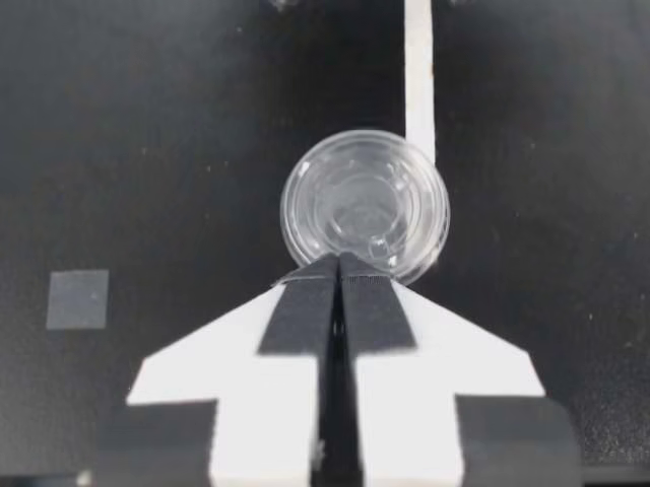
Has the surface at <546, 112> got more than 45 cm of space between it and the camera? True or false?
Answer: false
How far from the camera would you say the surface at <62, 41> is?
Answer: 22.5 cm
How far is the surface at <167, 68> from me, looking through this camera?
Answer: 22.0 cm
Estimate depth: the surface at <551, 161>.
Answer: 20.5 cm
